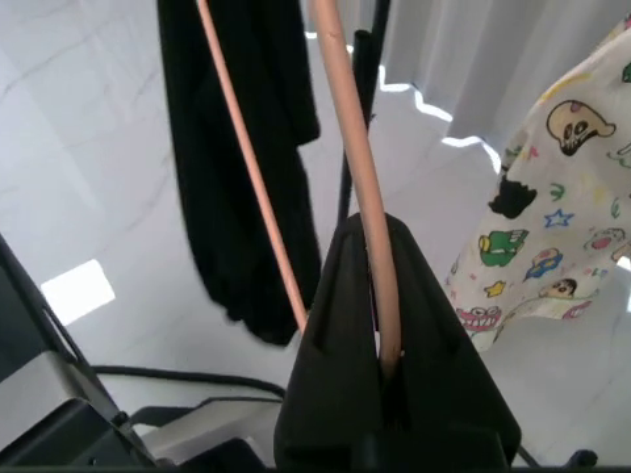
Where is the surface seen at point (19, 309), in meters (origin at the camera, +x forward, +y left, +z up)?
(0.398, 0.272, -0.067)

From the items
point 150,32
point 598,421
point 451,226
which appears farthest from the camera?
point 150,32

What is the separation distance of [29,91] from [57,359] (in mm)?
1572

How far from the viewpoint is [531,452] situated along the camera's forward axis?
0.987 metres

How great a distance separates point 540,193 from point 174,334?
967mm

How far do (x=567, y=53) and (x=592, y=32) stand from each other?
2.93 inches

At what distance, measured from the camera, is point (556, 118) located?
0.325 metres

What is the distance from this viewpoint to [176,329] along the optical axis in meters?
1.111

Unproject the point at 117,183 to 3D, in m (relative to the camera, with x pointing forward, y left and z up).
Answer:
(1.338, 0.612, 0.166)

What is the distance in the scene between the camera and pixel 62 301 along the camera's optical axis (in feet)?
3.753

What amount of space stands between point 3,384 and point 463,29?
1331mm

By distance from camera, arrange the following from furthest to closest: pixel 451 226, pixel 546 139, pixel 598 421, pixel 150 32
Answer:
pixel 150 32 > pixel 451 226 > pixel 598 421 > pixel 546 139

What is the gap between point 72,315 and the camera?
1.123 m

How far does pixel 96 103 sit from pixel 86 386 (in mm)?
1422

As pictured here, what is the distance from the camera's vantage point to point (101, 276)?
117.8 centimetres

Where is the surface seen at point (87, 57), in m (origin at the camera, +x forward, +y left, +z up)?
(1.648, 0.872, 0.688)

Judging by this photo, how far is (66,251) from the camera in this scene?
1217 mm

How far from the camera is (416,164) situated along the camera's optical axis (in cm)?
145.3

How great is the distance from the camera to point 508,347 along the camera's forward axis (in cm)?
112.1

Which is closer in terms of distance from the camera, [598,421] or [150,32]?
[598,421]

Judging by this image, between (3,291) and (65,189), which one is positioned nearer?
(3,291)

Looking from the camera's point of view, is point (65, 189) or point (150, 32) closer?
point (65, 189)

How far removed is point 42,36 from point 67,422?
1.902m
